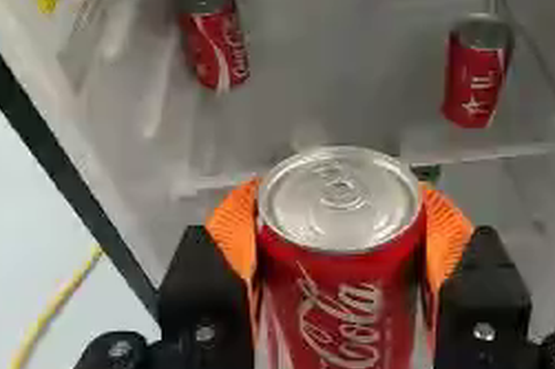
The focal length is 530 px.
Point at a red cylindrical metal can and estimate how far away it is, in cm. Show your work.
Location: (215, 45)
Edge pixels: (185, 43), (241, 32)
Size in the image = √((241 - 185)² + (43 - 32)²) = 57 px
Physical size ≈ 5.7 cm
Depth = focal length × physical size / size in the image = 530 × 5.7 / 57 = 53.0 cm
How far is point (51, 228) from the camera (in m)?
0.945
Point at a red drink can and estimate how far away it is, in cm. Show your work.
Location: (480, 40)
Edge pixels: (473, 128), (483, 13)
Size in the image = √((483 - 473)² + (128 - 13)²) = 115 px
Physical size ≈ 10.9 cm
Depth = focal length × physical size / size in the image = 530 × 10.9 / 115 = 50.2 cm
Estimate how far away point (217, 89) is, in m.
0.571
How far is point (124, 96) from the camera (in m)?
0.396
